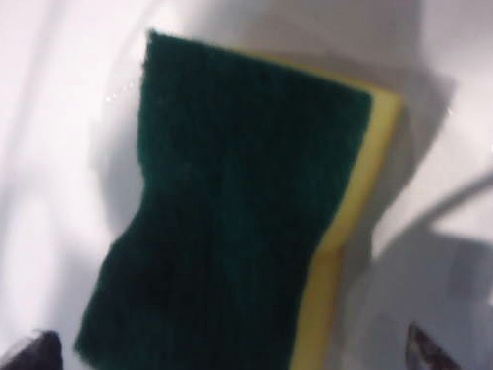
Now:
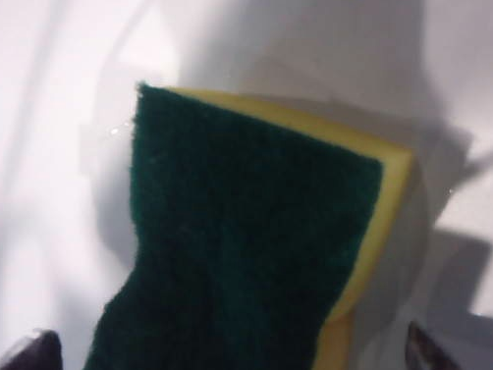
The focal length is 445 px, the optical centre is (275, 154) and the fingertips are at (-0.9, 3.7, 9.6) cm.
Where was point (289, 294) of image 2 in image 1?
[285, 221]
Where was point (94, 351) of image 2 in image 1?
[99, 288]
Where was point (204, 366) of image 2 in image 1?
[204, 293]
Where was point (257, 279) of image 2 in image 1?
[256, 208]
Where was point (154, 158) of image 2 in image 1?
[162, 101]
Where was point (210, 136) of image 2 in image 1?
[215, 75]
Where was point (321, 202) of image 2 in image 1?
[316, 136]
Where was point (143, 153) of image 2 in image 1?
[152, 97]
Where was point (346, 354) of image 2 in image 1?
[335, 290]
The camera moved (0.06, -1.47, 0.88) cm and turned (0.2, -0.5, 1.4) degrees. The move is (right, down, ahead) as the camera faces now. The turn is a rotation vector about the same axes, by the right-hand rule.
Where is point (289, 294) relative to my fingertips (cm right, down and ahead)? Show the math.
In image 1: (285, 221)
Lens distortion: small
Corrected for the turn = (285, 221) rotated by (-0.2, 0.5, -1.4) degrees = (291, 222)
Parallax in y = 222 - 294 = -72 px
Pixels from centre = 222 - 154 = 68 px
Depth = (focal length * move down - pixels from centre * move ahead) / parallax = (445 * (-1.47) - 68 * 0.88) / (-72) = (-654.15 - 59.84) / (-72) = -713.99 / (-72) = 9.9 cm
Right of the camera = (x - centre x) * depth / focal length = (289 - 275) * 9.9 / 445 = 0.3 cm
Down from the camera = (y - centre y) * depth / focal length = (294 - 154) * 9.9 / 445 = 3.1 cm
Offset = (right, down, depth) - fingertips = (0.3, 3.1, 9.9) - (-0.9, 3.7, 9.6) = (1.2, -0.6, 0.3) cm
Between the fingers? maybe
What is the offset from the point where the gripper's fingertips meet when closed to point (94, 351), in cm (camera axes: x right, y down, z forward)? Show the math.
In image 1: (99, 288)
Lens distortion: small
Corrected for the turn = (99, 288) rotated by (-0.2, 0.5, -1.4) degrees = (107, 293)
Parallax in y = 293 - 351 = -58 px
Pixels from centre = 293 - 154 = 139 px
Depth = (focal length * move down - pixels from centre * move ahead) / parallax = (445 * (-1.47) - 139 * 0.88) / (-58) = (-654.15 - 122.32) / (-58) = -776.47 / (-58) = 13.4 cm
Right of the camera = (x - centre x) * depth / focal length = (94 - 275) * 13.4 / 445 = -5.5 cm
Down from the camera = (y - centre y) * depth / focal length = (351 - 154) * 13.4 / 445 = 5.9 cm
Offset = (right, down, depth) - fingertips = (-5.5, 5.9, 13.4) - (-0.9, 3.7, 9.6) = (-4.6, 2.2, 3.8) cm
Between the fingers? no
